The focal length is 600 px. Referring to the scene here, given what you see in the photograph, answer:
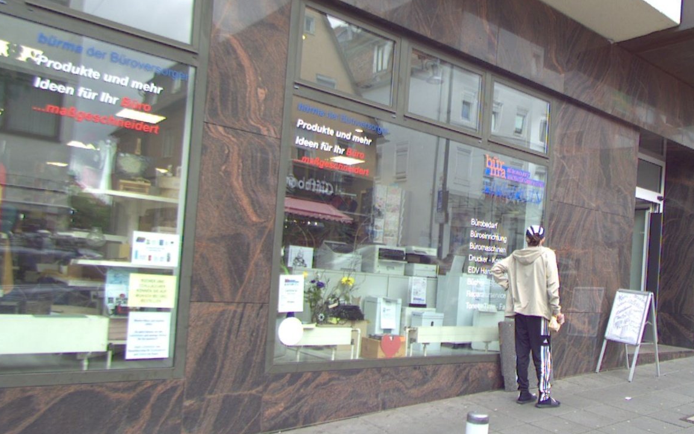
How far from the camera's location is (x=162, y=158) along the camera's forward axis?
177 inches

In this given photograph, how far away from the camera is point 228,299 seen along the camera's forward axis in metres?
4.38

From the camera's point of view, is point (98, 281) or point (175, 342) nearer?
point (175, 342)

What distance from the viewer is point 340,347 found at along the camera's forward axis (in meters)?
5.82

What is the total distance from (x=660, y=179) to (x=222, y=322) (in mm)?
7830

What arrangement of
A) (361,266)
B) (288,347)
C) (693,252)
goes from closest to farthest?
1. (288,347)
2. (361,266)
3. (693,252)

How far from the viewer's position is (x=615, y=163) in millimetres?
7195

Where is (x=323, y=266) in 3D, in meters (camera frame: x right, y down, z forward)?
(-0.24, 0.51, 6.41)

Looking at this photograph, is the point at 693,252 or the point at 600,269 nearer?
the point at 600,269

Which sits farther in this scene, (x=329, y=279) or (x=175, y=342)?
(x=329, y=279)

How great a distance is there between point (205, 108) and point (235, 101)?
226 millimetres

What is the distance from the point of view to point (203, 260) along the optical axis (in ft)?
14.1

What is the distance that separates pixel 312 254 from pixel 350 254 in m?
0.41

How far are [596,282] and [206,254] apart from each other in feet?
16.0

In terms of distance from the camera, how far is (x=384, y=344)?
17.3 ft

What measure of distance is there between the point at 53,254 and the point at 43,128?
8.50m

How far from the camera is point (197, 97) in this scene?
4.31 meters

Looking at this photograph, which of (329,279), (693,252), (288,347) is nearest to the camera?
(288,347)

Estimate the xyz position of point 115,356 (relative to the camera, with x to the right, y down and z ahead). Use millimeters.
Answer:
(-1614, 950, 4342)

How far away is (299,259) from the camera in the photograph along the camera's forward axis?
626cm

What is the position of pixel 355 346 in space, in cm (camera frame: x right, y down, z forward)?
(8, 109, 519)

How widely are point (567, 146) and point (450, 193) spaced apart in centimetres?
341

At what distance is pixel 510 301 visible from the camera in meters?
5.65
